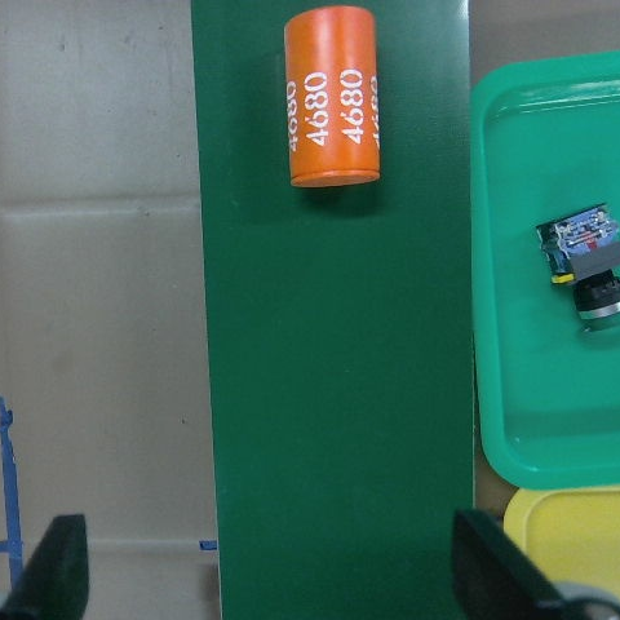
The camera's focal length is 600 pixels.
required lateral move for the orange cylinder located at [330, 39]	right
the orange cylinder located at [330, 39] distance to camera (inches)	11
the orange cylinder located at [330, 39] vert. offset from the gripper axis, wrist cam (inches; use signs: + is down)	-7
